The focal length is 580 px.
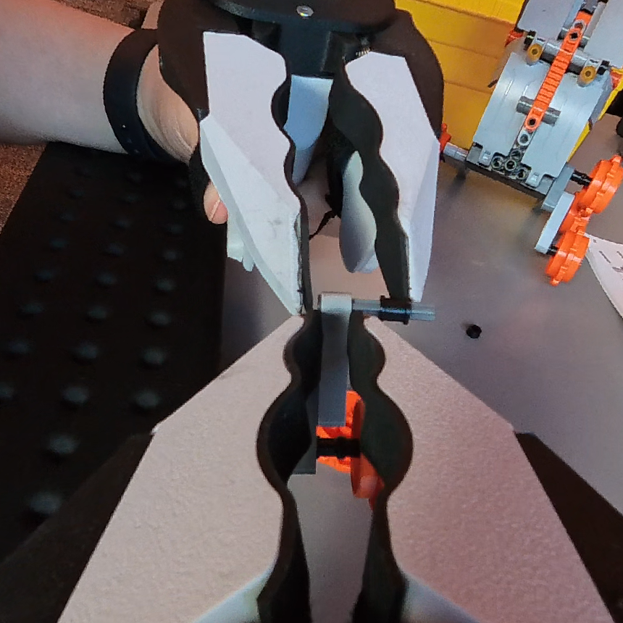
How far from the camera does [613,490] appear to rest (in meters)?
0.25

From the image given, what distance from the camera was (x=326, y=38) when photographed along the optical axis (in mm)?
213

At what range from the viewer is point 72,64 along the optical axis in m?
0.31

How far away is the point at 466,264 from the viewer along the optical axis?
37.2 cm
